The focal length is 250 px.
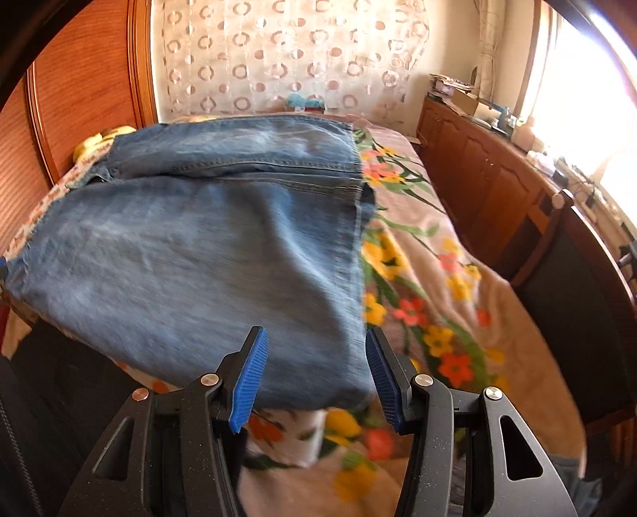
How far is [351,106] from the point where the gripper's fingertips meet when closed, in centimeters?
215.5

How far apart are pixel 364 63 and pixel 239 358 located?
2185 mm

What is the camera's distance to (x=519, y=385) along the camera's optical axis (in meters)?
0.305

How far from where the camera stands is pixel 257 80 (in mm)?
1591

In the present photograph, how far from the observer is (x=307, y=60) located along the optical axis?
4.837 feet

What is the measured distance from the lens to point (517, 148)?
96.8 centimetres

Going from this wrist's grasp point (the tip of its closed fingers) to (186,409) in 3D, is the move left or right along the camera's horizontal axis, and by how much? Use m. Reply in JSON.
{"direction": "left", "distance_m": 0.039}

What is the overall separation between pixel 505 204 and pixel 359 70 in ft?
4.922

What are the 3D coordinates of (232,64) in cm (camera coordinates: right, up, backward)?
(-68.7, 168.8, -144.7)

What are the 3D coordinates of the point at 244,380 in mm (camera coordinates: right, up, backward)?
(-24, -36, -77)

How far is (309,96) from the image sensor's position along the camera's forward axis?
67.50 inches

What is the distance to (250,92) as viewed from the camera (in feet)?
5.486

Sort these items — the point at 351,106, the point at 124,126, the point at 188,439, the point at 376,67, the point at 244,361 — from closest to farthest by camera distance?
the point at 188,439 < the point at 244,361 < the point at 124,126 < the point at 376,67 < the point at 351,106

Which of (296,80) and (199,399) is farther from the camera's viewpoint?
(296,80)

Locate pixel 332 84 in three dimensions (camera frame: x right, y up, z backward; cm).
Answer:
(12.8, 151.2, -162.5)

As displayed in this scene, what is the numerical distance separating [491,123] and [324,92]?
51.13 inches

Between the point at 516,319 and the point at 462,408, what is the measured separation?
1.569ft

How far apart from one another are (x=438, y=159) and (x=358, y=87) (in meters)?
0.867

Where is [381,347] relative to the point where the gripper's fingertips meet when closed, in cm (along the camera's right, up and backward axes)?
(2.4, 0.7, 3.7)

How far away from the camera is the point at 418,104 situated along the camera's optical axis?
5.394 feet

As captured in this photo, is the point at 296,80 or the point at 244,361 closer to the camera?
the point at 244,361

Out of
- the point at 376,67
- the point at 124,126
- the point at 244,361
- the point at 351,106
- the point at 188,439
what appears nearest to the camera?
the point at 188,439

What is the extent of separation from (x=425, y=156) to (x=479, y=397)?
207.9 centimetres

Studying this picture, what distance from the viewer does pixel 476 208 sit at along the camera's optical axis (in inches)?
45.89

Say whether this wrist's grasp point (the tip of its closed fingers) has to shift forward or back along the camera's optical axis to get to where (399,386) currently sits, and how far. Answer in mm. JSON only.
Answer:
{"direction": "back", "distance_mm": 58}

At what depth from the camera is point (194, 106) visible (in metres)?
1.708

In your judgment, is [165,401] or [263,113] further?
[263,113]
